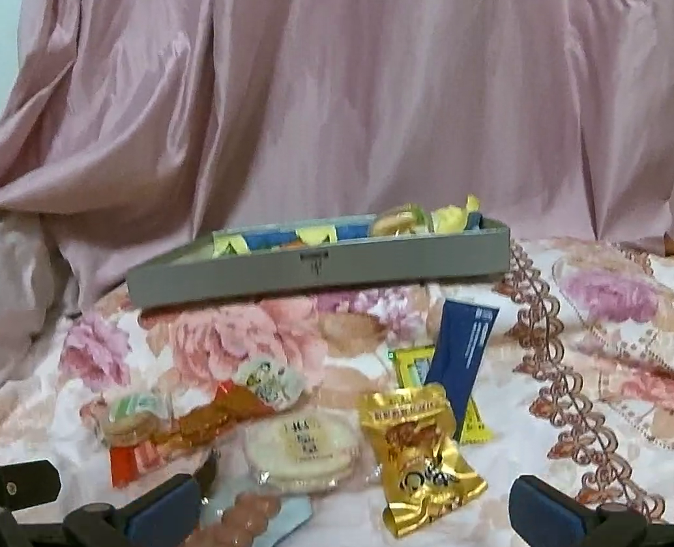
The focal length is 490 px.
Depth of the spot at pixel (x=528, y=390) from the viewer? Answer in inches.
around 13.2 in
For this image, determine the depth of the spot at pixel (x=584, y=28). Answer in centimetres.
around 63.1 cm
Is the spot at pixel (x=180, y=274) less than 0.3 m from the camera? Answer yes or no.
no
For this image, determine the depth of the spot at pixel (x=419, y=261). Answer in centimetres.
around 38.8 cm
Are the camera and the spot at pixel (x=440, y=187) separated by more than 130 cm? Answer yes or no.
no
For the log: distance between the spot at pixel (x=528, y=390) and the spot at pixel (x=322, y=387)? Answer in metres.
around 0.161 m
